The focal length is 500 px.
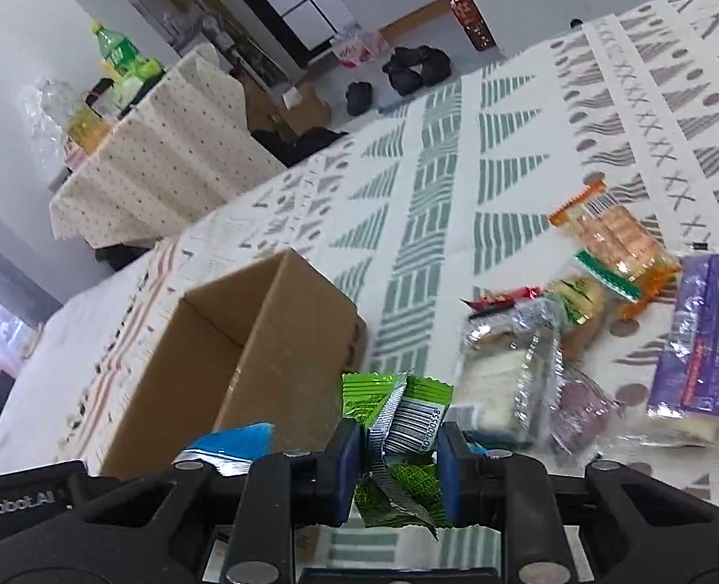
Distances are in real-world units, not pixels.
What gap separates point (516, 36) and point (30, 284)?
2280 millimetres

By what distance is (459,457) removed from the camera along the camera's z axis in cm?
9.8

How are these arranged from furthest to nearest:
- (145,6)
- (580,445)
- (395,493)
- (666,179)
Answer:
1. (145,6)
2. (666,179)
3. (580,445)
4. (395,493)

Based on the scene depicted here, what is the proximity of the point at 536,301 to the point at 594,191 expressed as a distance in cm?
11.8

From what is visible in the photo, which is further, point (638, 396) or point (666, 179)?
point (666, 179)

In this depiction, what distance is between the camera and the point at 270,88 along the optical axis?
323.5 cm

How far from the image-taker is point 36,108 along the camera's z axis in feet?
5.258

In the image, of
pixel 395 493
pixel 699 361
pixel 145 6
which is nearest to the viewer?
pixel 395 493

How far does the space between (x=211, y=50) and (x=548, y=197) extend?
1080 mm

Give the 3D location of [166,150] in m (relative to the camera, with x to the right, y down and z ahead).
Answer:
(-0.420, -0.306, 0.991)

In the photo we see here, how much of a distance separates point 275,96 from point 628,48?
293.2cm

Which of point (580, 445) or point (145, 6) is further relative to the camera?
point (145, 6)

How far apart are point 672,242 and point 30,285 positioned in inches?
97.16

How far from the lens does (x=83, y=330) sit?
1016mm

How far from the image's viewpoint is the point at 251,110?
216.2cm

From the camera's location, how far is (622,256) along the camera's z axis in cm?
26.4

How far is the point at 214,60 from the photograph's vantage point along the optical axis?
43.39 inches

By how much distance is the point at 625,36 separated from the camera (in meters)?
0.425

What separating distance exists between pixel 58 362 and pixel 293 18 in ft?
9.555

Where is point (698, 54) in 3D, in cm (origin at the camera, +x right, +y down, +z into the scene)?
(30.3, -22.3, 33.7)

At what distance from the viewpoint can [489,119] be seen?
1.617 ft

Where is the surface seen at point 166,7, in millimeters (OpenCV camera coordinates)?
(-1324, -1903, 2758)
